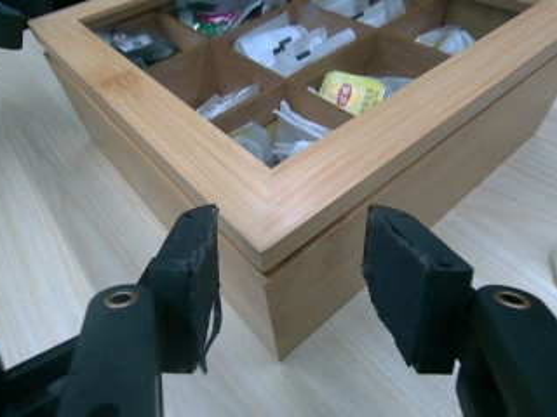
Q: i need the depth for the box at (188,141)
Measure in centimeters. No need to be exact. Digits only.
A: 14
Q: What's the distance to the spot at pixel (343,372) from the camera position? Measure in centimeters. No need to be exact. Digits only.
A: 17
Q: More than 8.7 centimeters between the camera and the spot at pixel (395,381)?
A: Yep.
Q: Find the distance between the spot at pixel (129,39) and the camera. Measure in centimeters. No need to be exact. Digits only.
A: 24
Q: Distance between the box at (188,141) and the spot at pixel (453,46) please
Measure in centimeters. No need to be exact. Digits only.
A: 15
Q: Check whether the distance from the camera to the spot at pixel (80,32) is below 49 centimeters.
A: Yep.
